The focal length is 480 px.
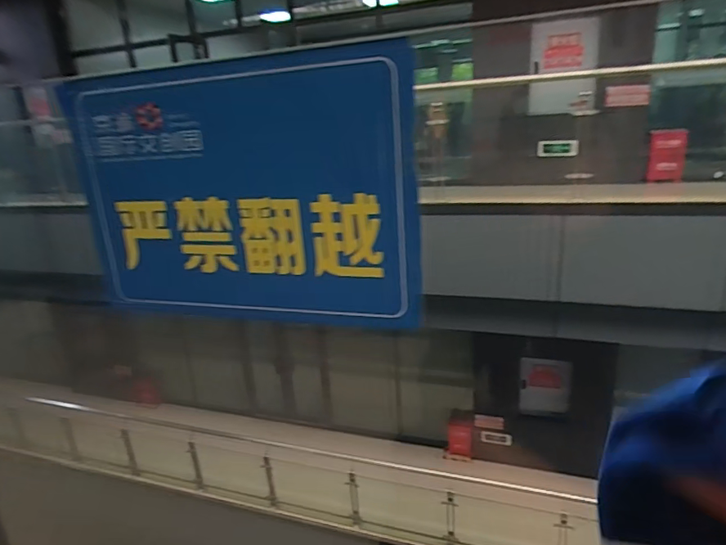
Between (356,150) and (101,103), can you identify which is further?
(101,103)

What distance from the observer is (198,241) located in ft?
1.302

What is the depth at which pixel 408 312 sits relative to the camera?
13.76 inches

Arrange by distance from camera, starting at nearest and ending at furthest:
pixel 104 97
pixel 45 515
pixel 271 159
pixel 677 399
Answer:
pixel 677 399 → pixel 271 159 → pixel 104 97 → pixel 45 515

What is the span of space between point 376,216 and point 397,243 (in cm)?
2.4

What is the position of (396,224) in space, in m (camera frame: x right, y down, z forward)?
(0.024, -0.033, 0.336)

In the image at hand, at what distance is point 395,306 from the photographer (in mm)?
353

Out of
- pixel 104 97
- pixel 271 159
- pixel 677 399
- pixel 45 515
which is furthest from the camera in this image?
pixel 45 515

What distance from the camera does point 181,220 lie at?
1.304 ft

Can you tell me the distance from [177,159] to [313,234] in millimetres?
127

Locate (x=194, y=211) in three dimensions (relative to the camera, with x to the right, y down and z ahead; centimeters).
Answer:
(-13.7, -4.9, 39.0)

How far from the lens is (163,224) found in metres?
0.404

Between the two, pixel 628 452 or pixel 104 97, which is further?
pixel 104 97

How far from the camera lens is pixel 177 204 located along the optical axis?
1.290 feet

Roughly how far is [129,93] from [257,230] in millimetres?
145

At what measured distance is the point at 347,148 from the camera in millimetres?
331

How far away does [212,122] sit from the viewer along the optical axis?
1.166 ft

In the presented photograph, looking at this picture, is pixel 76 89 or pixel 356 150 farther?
pixel 76 89

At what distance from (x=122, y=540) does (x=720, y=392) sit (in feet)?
5.493

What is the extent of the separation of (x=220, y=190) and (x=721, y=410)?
1.178 ft

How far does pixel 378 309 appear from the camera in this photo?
0.355m

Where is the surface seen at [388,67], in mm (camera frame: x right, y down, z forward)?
(16, -130, 304)

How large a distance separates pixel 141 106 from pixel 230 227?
11.5cm
